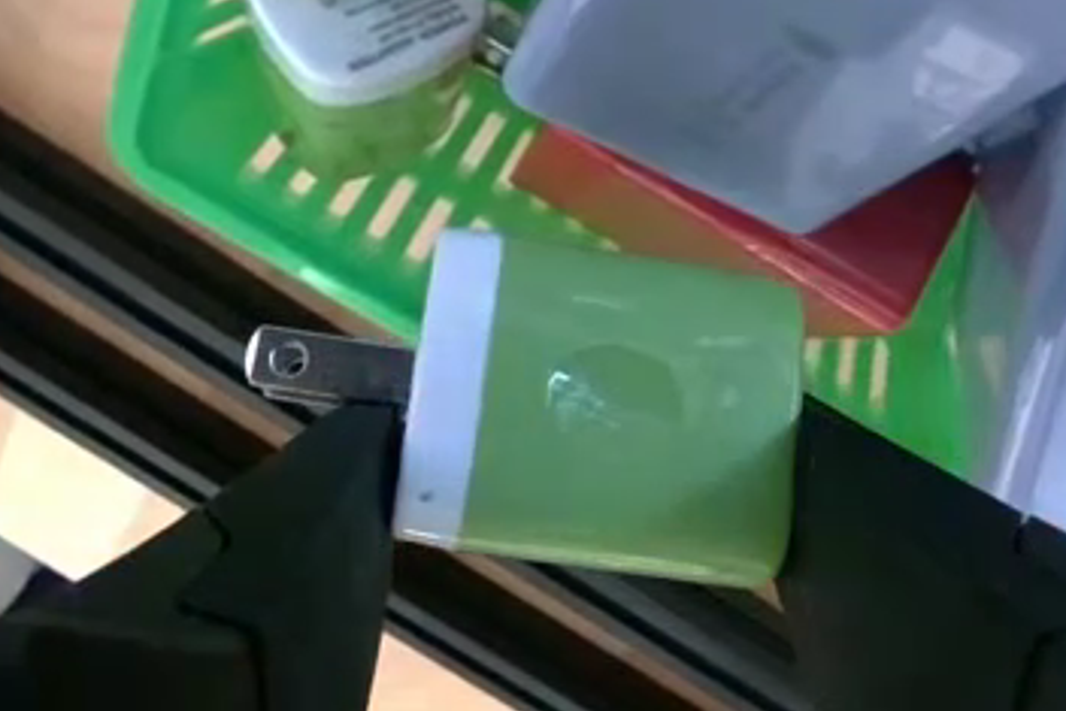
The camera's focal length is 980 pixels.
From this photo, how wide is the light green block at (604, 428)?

It's about 3.7 cm across.

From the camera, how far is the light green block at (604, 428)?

I'd say 9.4 cm.

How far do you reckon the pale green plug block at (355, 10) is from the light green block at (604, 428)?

Roughly 6.6 cm in a straight line.

